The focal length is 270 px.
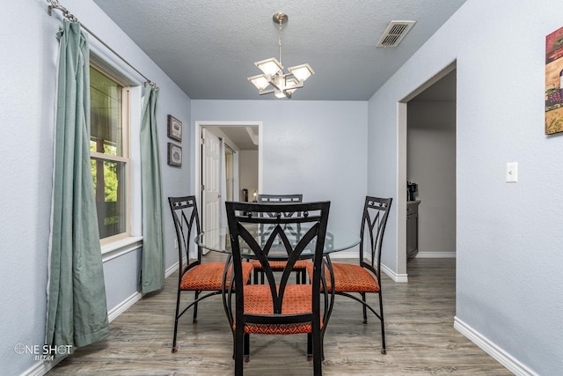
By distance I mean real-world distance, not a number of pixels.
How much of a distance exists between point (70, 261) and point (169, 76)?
2372mm

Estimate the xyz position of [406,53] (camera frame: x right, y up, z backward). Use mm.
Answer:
(1213, 1303, -2584)

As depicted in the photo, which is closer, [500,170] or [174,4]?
[500,170]

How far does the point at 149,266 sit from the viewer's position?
8.16 ft

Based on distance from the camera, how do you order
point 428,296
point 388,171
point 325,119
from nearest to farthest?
1. point 428,296
2. point 388,171
3. point 325,119

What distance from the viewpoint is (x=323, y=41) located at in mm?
2352

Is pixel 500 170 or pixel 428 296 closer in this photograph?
pixel 500 170

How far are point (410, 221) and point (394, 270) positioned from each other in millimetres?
888

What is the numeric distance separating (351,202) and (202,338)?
9.19 feet

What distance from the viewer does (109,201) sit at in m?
2.27

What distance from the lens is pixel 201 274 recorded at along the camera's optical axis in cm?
186

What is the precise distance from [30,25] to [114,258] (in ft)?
5.23

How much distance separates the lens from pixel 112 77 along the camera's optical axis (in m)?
2.28

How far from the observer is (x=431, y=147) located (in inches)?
158

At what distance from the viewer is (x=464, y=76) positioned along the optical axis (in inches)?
75.7

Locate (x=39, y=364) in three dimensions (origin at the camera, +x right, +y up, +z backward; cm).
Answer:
(-135, -98, -149)

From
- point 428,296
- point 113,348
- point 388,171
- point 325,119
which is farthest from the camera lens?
point 325,119

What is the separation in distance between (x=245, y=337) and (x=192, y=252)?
2462mm

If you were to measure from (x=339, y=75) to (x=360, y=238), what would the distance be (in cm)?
198

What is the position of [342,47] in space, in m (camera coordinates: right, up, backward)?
(0.56, 1.29, -2.45)

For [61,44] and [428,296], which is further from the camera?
[428,296]

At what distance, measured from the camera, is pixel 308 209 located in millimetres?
1137

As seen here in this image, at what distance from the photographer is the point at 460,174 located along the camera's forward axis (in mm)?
1975
